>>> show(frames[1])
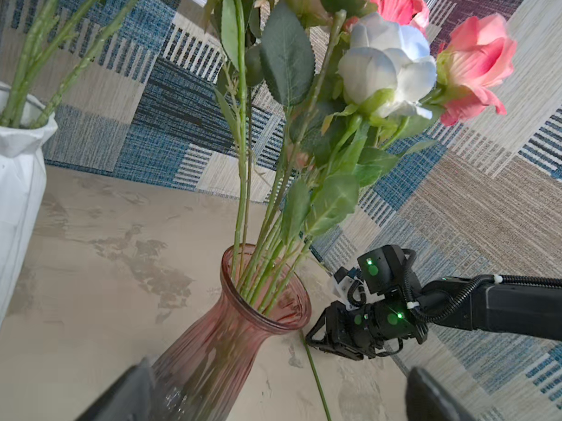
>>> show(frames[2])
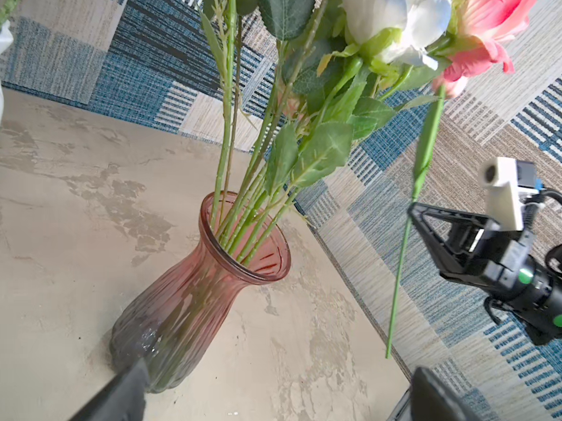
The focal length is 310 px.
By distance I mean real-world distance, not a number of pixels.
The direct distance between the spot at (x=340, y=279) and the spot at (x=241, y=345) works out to 41.5 cm.
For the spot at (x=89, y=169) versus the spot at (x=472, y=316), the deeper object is the spot at (x=472, y=316).
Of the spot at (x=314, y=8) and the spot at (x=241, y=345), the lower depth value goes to the spot at (x=314, y=8).
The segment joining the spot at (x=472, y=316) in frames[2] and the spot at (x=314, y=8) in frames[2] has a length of 71.7 cm.
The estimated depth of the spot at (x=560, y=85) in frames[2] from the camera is 61.3 cm.
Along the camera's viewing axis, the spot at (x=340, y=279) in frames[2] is 82.9 cm out.
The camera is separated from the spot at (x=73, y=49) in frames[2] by 54.9 cm.
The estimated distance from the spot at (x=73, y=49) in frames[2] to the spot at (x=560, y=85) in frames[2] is 92.0 cm.
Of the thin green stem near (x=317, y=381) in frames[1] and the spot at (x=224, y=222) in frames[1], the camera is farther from the spot at (x=224, y=222) in frames[1].
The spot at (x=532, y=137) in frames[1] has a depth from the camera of 65.8 cm.
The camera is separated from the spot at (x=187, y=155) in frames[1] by 75.8 cm.
